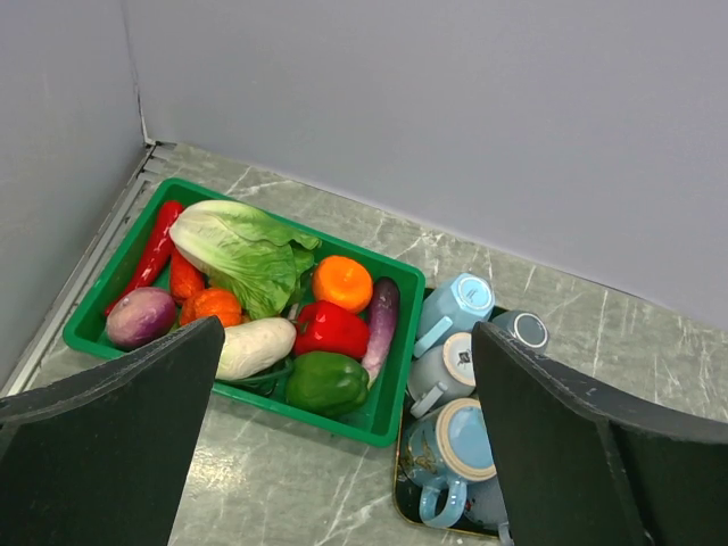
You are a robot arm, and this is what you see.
range to the point at (250, 523) (mm) = 472
proximity winner the point at (325, 471) vs the point at (408, 243) = point at (325, 471)
the point at (458, 336) distance from viewpoint (mm) = 545
the point at (256, 455) distance from lens (mm) = 506
spatial distance the point at (250, 523) to the point at (256, 455) (mm) = 69
depth at the point at (72, 121) (mm) = 474
spatial distance the point at (458, 336) to the point at (325, 471) (mm) = 225
the point at (598, 485) z-depth (mm) = 68
